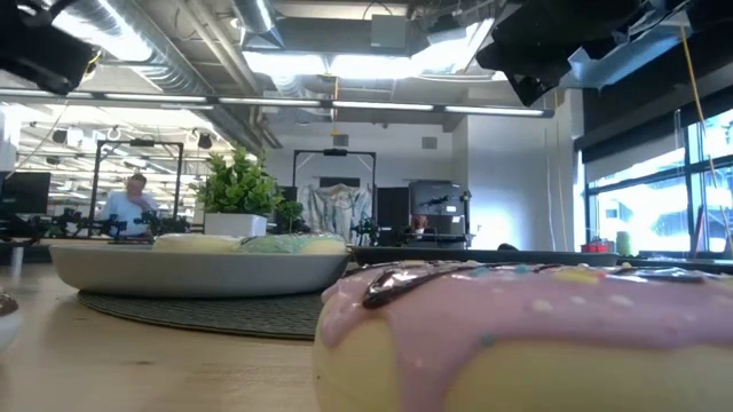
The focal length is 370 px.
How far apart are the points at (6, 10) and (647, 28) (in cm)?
42.7
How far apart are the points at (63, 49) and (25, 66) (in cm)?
2.7
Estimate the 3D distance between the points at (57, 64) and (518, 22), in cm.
29.2
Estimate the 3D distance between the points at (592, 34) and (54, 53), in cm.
34.1
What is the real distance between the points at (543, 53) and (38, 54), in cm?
33.4
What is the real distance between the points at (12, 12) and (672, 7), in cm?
42.6
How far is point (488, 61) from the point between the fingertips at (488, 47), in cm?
1.2
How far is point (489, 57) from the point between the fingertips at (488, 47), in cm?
1.2
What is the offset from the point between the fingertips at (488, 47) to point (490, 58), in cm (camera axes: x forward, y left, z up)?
1.1, -0.5, -0.3
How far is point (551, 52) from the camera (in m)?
0.27
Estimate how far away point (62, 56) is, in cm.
23.9
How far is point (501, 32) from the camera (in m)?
0.23
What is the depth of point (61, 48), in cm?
23.9
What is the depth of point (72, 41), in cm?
24.3
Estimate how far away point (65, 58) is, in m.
0.24
